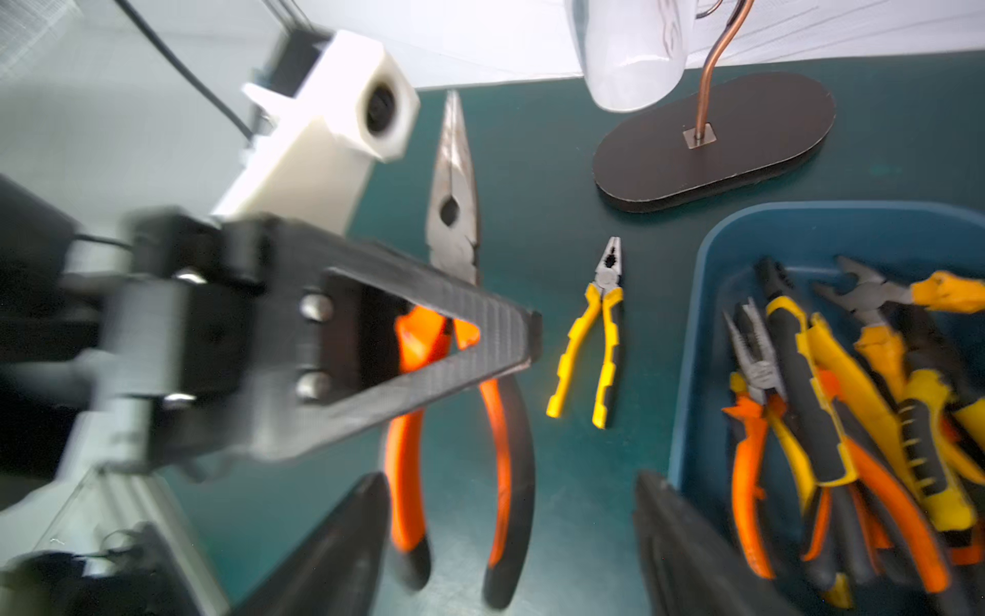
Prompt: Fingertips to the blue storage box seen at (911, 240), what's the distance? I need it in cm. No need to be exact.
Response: 33

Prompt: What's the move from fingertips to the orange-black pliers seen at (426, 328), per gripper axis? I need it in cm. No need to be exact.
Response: 3 to the left / 3 up / 4 forward

